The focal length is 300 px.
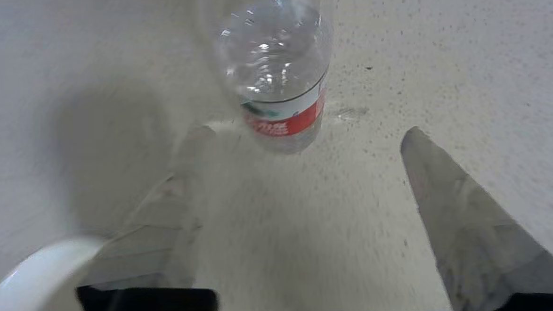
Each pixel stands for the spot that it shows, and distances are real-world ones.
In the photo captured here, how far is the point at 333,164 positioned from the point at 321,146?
18 millimetres

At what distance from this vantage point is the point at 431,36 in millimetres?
274

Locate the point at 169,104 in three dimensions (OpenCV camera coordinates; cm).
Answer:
(-9.4, -4.5, 27.1)

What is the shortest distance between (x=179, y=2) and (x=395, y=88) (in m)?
0.22

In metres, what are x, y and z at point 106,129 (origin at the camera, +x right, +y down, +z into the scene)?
(-0.149, -0.023, 0.270)

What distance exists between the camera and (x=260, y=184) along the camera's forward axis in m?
0.25

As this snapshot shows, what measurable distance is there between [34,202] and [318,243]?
0.24 metres

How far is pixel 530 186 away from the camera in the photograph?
9.41 inches

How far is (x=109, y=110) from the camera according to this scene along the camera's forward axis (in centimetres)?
27.3

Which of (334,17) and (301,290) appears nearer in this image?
(301,290)

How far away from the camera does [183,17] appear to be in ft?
0.95

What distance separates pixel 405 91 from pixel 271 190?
0.14 meters

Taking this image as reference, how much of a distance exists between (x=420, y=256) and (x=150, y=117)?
252mm

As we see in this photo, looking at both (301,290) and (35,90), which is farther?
(35,90)

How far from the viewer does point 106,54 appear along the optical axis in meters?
0.28

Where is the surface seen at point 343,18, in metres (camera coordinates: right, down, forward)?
(0.062, -0.128, 0.282)

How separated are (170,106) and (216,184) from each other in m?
0.08

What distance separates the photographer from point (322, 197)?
0.808ft

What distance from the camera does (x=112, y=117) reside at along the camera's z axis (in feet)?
0.89

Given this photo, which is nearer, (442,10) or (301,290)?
(301,290)

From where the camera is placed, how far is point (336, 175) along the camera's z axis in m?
0.25
